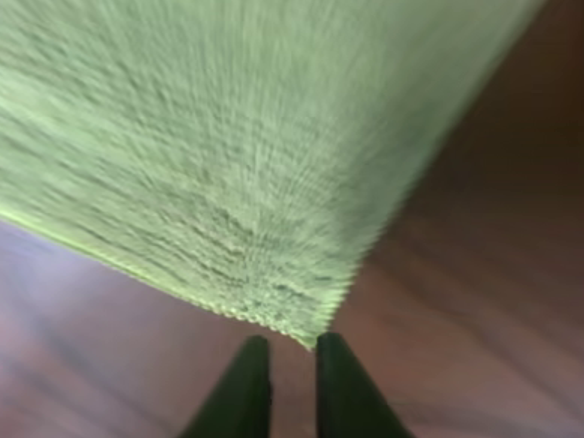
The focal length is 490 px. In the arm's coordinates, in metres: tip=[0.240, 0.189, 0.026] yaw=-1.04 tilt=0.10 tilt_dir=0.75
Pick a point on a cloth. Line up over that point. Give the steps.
Cloth: at (179, 90)
Spot straight below the gripper: (290, 268)
Gap right in the image ≈ -0.027 m
Gap up in the image ≈ 0.048 m
Image right, in the arm's axes = (cos(yaw), sin(yaw)) = (cos(-1.04), sin(-1.04)) = (0.506, -0.862)
Image up, in the arm's axes = (-sin(yaw), cos(yaw)) = (0.862, 0.506)
Move = gap right * image right + gap up * image up = -0.027 * (0.506, -0.862) + 0.048 * (0.862, 0.506) = (0.028, 0.048) m
Goal = tip + move = (0.240, 0.189) + (0.028, 0.048) = (0.268, 0.237) m
Distance to move = sqrt(0.028^2 + 0.048^2) = 0.056 m
Lined up before moving (within 0.02 m)? 0.056 >= 0.02, so no
